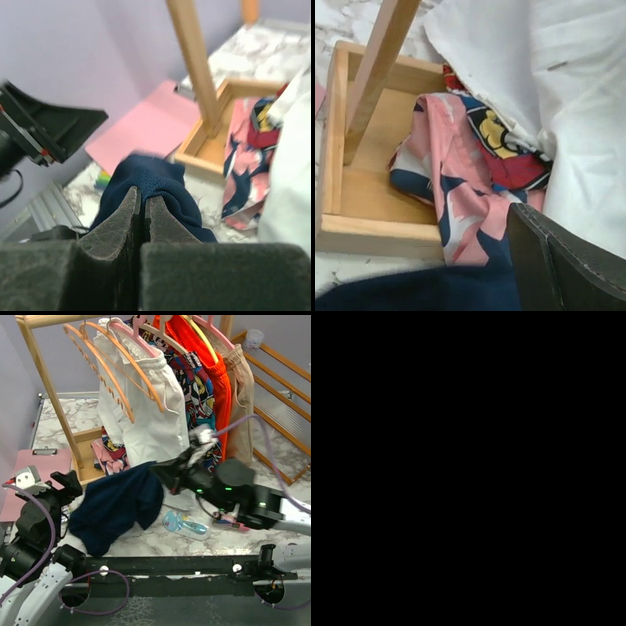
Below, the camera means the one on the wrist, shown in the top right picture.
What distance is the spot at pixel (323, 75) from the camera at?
49 cm
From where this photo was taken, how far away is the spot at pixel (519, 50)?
47 cm
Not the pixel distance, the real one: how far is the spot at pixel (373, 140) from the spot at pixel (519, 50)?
20 cm
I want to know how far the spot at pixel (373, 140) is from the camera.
47 cm
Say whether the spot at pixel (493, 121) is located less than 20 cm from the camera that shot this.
no
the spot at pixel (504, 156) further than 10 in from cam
yes
